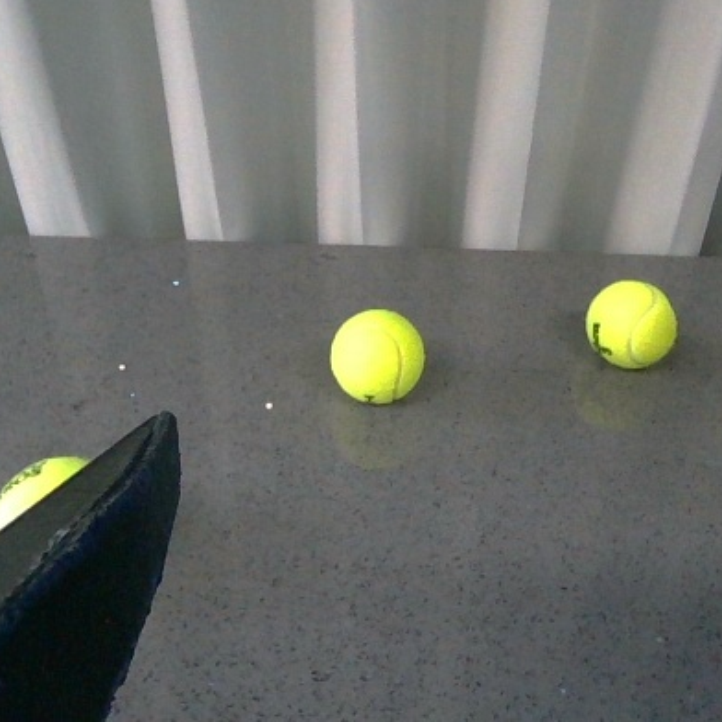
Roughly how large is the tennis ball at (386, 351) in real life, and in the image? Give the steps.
Real size ≈ 6.6 cm
Edge pixels: (335, 377), (419, 335)
Size in the image = √((419 − 335)² + (377 − 335)²) = 94 px
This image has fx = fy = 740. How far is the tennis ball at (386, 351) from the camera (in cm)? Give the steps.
Depth = focal length × real size ÷ size in the image = 740 × 6.6 ÷ 94 = 52.0 cm
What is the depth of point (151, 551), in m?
0.090
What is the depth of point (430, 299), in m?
0.666
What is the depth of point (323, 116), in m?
0.676
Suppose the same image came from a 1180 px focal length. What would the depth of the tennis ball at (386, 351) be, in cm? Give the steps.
Depth = focal length × real size ÷ size in the image = 1180 × 6.6 ÷ 94 = 82.9 cm
